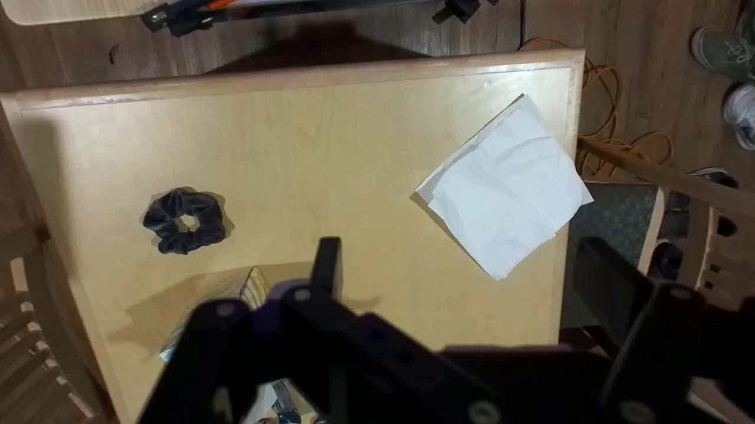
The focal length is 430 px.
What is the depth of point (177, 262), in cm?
62.4
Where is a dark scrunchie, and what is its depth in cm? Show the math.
Pixel: (181, 202)
Endpoints: (154, 231), (219, 207)
Span in pixels = sqrt((219 - 154)^2 + (231 - 207)^2) = 69 px
Real span ≈ 9.6 cm
Depth = focal length * real span / span in pixels = 430 * 9.6 / 69 = 59.8 cm
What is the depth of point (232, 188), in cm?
59.5
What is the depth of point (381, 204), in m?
0.627
